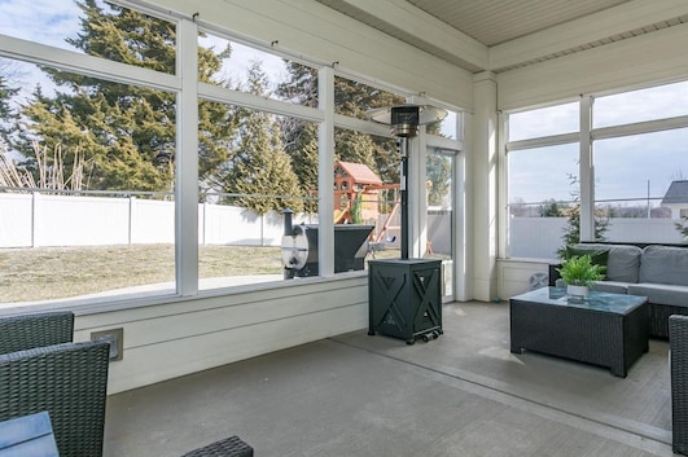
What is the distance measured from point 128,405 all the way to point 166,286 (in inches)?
37.2

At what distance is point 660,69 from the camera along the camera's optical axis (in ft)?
16.3

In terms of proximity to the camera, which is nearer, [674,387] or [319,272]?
[674,387]

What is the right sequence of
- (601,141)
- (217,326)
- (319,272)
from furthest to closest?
(601,141), (319,272), (217,326)

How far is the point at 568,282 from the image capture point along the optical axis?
3689 mm

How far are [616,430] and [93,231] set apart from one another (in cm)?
374

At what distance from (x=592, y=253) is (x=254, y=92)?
423cm

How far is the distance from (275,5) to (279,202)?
188 centimetres

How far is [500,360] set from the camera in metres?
3.64

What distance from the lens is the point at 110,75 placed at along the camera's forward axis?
3193 millimetres

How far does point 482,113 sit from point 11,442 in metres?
6.36

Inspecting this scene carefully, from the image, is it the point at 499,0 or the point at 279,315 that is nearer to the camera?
the point at 279,315

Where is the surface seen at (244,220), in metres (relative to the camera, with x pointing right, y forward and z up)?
(-0.94, 4.02, 0.07)

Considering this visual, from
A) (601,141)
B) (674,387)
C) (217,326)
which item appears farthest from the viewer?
(601,141)

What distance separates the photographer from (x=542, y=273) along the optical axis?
581cm

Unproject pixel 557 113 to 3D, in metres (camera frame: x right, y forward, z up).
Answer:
(3.10, 5.97, 1.66)

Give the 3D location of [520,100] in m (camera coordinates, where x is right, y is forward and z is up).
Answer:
(2.63, 6.18, 1.91)

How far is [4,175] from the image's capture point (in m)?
2.87

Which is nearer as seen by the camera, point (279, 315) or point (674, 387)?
point (674, 387)

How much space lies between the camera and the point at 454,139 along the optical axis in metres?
6.23

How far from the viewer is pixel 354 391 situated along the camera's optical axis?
304 centimetres

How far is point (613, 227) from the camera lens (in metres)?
5.45

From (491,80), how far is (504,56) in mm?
378
